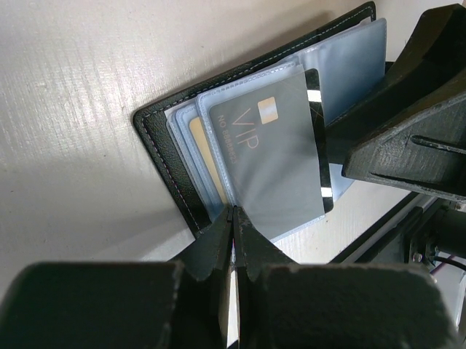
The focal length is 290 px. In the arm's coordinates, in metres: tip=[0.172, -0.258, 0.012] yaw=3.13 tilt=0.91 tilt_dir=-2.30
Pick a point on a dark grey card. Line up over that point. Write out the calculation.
Dark grey card: pixel (263, 126)
Where the gripper would land: (223, 208)
Gap right in the image ≈ 0.011 m
Gap up in the image ≈ 0.043 m
Image right, in the arm's axes = (cos(yaw), sin(yaw)) = (cos(3.13), sin(3.13)) = (-1.000, 0.012)
Image up, in the arm's axes = (-sin(yaw), cos(yaw)) = (-0.012, -1.000)
Move = gap right × image right + gap up × image up = 0.011 × (-1.000, 0.012) + 0.043 × (-0.012, -1.000) = (-0.012, -0.043) m
Goal = tip + move = (0.172, -0.258) + (-0.012, -0.043) = (0.160, -0.301) m
Distance to move = √((-0.012)² + (-0.043)²) = 0.045 m
Lined up already (within 0.02 m)? 0.045 ≥ 0.02, so no
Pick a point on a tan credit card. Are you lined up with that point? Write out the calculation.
Tan credit card: pixel (196, 129)
Where the gripper would land: (223, 208)
Gap right in the image ≈ -0.020 m
Gap up in the image ≈ 0.044 m
Image right, in the arm's axes = (cos(yaw), sin(yaw)) = (cos(3.13), sin(3.13)) = (-1.000, 0.012)
Image up, in the arm's axes = (-sin(yaw), cos(yaw)) = (-0.012, -1.000)
Move = gap right × image right + gap up × image up = -0.020 × (-1.000, 0.012) + 0.044 × (-0.012, -1.000) = (0.019, -0.044) m
Goal = tip + move = (0.172, -0.258) + (0.019, -0.044) = (0.191, -0.302) m
Distance to move = √(0.019² + (-0.044)²) = 0.048 m
Lined up (within 0.02 m)? 0.048 ≥ 0.02, so no
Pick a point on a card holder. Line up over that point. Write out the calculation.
Card holder: pixel (149, 119)
Where the gripper would land: (223, 208)
Gap right in the image ≈ -0.039 m
Gap up in the image ≈ 0.048 m
Image right, in the arm's axes = (cos(yaw), sin(yaw)) = (cos(3.13), sin(3.13)) = (-1.000, 0.012)
Image up, in the arm's axes = (-sin(yaw), cos(yaw)) = (-0.012, -1.000)
Move = gap right × image right + gap up × image up = -0.039 × (-1.000, 0.012) + 0.048 × (-0.012, -1.000) = (0.038, -0.048) m
Goal = tip + move = (0.172, -0.258) + (0.038, -0.048) = (0.210, -0.306) m
Distance to move = √(0.038² + (-0.048)²) = 0.061 m
Lined up already (within 0.02 m)? 0.061 ≥ 0.02, so no
